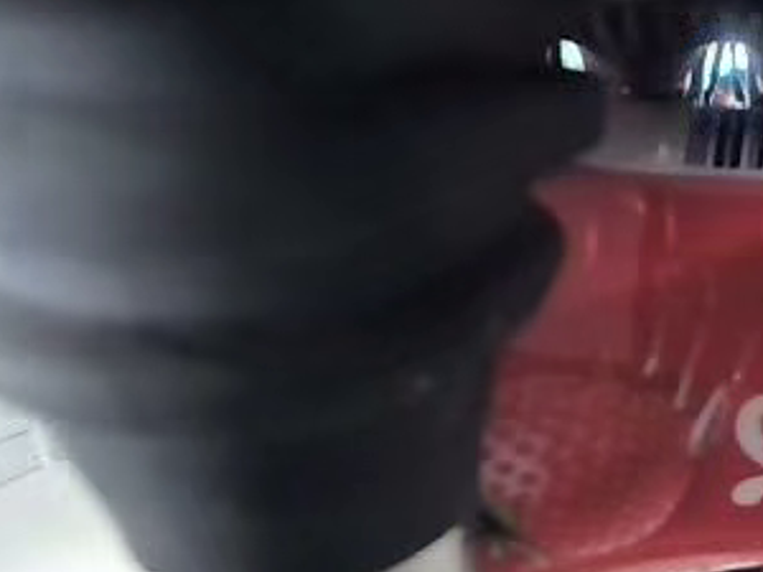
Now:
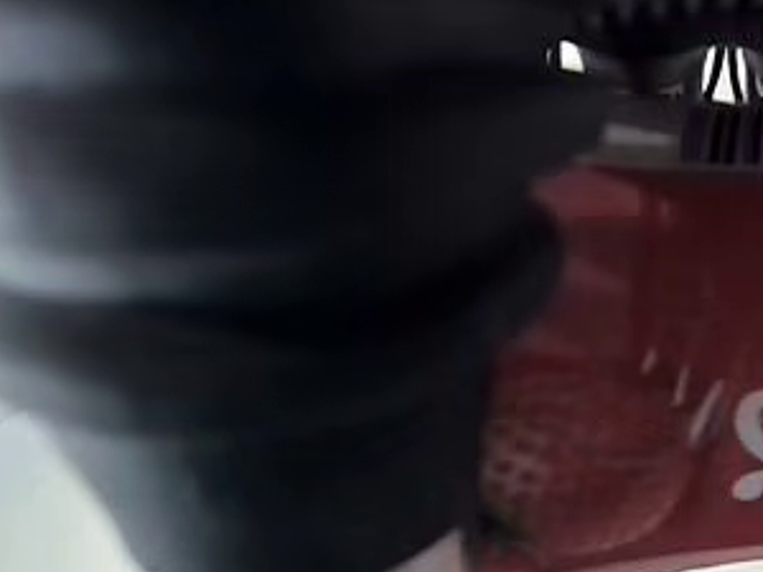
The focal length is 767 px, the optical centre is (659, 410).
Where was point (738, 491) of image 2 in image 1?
moved
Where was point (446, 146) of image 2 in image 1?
on the gripper
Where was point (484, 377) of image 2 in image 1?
on the gripper
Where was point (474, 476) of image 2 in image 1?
on the gripper
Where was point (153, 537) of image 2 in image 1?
on the gripper
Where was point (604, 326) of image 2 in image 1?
moved
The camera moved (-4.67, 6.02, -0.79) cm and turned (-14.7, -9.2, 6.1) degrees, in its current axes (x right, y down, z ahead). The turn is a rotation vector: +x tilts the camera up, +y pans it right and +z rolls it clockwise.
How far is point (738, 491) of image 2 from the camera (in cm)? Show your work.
Same point in image 1: it moved, so can't triangulate
Depth by eye ≈ 8.5 cm
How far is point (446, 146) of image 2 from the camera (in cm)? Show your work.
Same point in image 1: it moves with the camera, so can't triangulate
Depth by eye ≈ 5.2 cm
